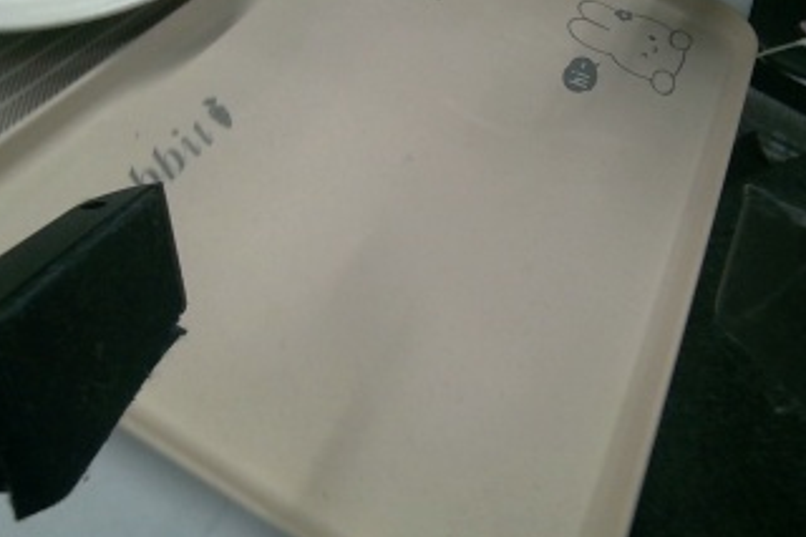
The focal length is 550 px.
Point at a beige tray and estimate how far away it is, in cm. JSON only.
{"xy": [411, 124], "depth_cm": 26.3}
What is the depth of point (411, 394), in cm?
19.6
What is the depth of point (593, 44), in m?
0.32
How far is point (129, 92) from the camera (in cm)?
24.5
